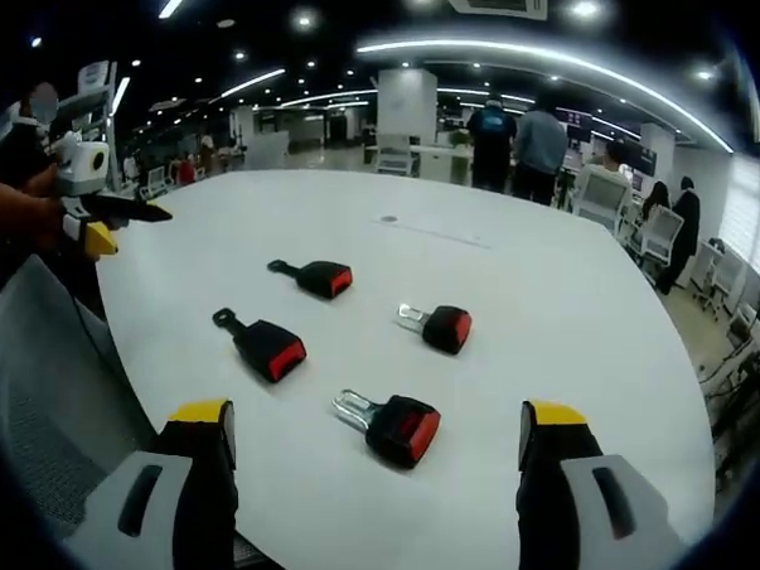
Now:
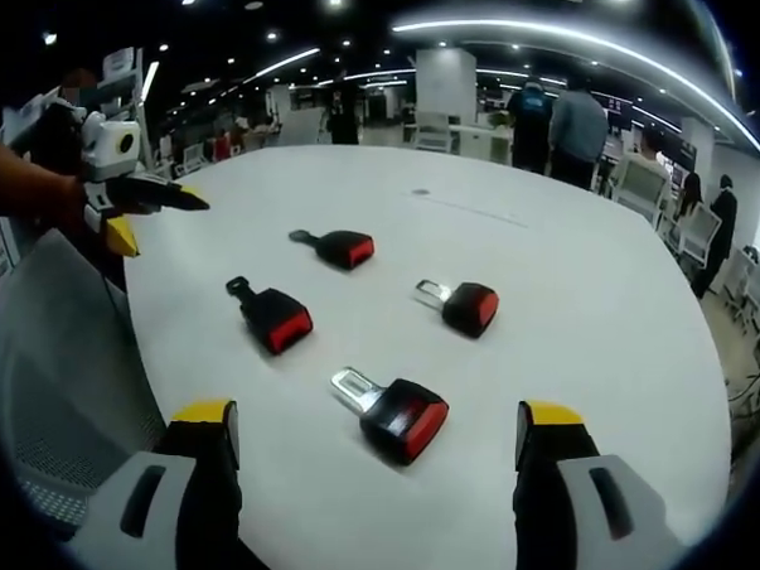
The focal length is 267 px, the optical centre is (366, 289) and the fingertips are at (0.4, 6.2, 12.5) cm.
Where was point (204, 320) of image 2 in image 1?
[193, 348]
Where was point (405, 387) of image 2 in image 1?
[401, 402]
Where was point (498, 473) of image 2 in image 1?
[492, 475]
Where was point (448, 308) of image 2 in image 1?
[427, 330]
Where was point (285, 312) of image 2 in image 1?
[279, 342]
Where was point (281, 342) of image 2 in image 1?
[279, 370]
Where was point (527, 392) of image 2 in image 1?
[514, 399]
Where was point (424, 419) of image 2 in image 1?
[421, 428]
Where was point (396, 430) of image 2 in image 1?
[399, 438]
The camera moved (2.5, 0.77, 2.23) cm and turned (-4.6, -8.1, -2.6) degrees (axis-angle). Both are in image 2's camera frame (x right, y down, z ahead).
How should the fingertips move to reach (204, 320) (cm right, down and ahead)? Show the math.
Same point in image 1: (193, 348)
Lens distortion: too large to triangulate
Depth by eye ≈ 28.0 cm
Right of the camera ≈ -19.7 cm
Down from the camera ≈ 3.8 cm
Offset = (right, down, depth) − fingertips = (-19.7, 3.8, 28.0) − (0.4, 6.2, 12.5) = (-20.1, -2.4, 15.5) cm
Between the fingers? no
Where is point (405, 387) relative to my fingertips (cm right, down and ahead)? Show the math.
Same point in image 1: (401, 402)
Lens distortion: small
Corrected for the turn = (401, 402) rotated by (4.6, 8.1, 2.6) degrees = (434, 382)
Parallax in x = 434 − 405 = 29 px
Pixels from centre = 434 − 366 = 68 px
Depth = (focal length × move right − pixels from centre × move ahead) / parallax = (267 × 2.5 − 68 × 2.23) / 29 = (667.5 − 151.64) / 29 = 515.86 / 29 = 17.8 cm
Right of the camera ≈ 2.7 cm
Down from the camera ≈ 6.9 cm
Offset = (right, down, depth) − fingertips = (2.7, 6.9, 17.8) − (0.4, 6.2, 12.5) = (2.3, 0.7, 5.3) cm
Between the fingers? no
